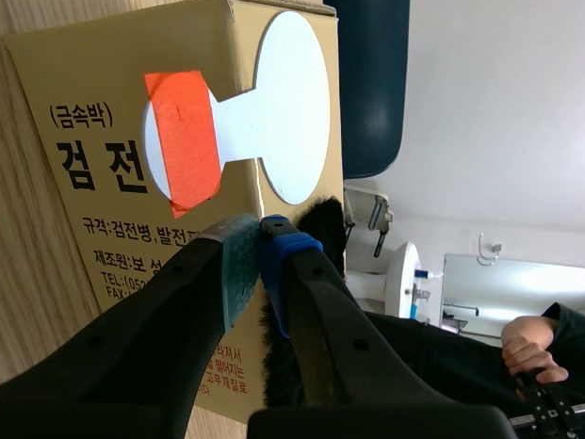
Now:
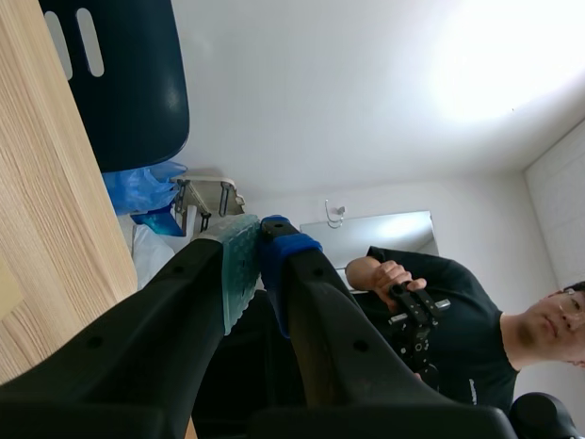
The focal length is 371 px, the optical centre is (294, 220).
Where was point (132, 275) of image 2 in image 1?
hidden
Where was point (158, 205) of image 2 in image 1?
hidden
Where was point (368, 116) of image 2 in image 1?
[562, 152]
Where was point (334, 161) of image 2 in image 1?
[503, 195]
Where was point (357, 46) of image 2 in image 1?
[575, 74]
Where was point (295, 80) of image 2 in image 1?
[486, 104]
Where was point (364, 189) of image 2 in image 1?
[528, 231]
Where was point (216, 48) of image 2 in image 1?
[411, 65]
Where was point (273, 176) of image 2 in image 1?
[429, 199]
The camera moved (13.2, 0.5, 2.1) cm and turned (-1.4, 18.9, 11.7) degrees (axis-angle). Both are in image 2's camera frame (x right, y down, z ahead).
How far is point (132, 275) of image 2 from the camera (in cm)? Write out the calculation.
Same point in image 1: hidden, so can't triangulate
Depth by eye ≈ 55.8 cm
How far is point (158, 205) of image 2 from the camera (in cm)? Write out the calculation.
Same point in image 1: hidden, so can't triangulate
Depth by eye ≈ 180.2 cm
